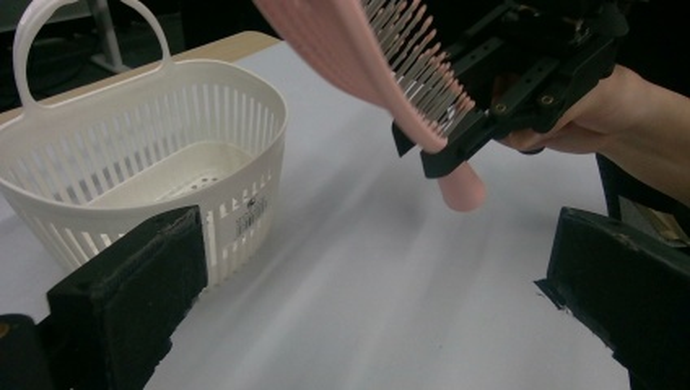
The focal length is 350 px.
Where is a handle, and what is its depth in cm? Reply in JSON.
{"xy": [462, 190], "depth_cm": 23.7}
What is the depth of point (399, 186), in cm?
36.1
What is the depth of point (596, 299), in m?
0.067
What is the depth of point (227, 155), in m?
0.310
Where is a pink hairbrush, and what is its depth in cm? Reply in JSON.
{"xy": [363, 39], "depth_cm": 9.2}
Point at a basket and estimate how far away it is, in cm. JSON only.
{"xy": [163, 142], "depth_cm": 26.8}
